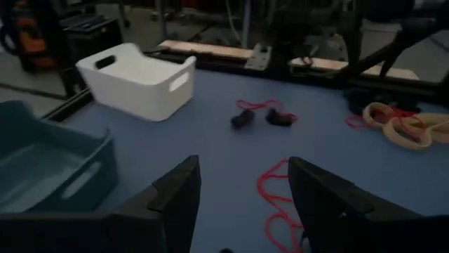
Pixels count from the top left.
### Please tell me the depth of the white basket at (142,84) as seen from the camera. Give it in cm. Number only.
36.3

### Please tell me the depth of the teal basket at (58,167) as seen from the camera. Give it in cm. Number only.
32.6

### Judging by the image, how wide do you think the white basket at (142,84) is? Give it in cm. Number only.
21.5

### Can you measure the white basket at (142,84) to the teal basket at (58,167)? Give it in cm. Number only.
17.2

